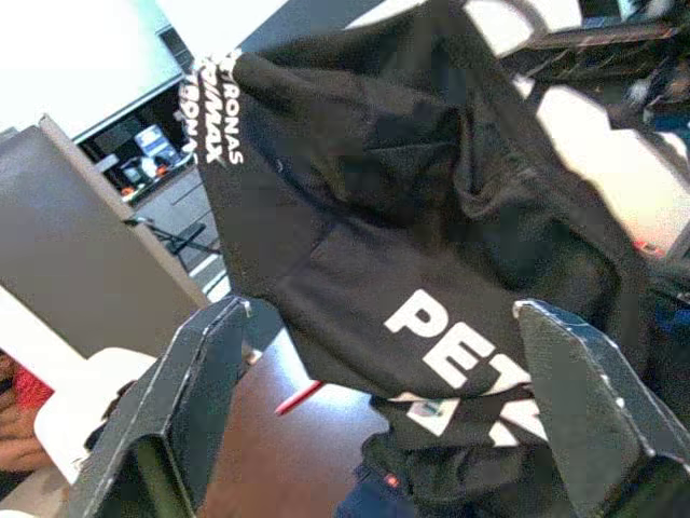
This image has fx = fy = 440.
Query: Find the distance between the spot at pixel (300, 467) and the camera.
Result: The camera is 21.2 in from the spot at pixel (300, 467).
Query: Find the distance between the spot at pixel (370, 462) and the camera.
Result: The camera is 16.8 in from the spot at pixel (370, 462).
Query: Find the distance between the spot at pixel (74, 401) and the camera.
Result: The camera is 42.4 in from the spot at pixel (74, 401).
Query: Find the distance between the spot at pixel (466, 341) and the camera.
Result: The camera is 11.1 in from the spot at pixel (466, 341).
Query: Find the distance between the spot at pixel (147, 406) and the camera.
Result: The camera is 2.8 in from the spot at pixel (147, 406).
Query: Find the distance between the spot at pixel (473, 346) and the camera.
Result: The camera is 11.1 in from the spot at pixel (473, 346).
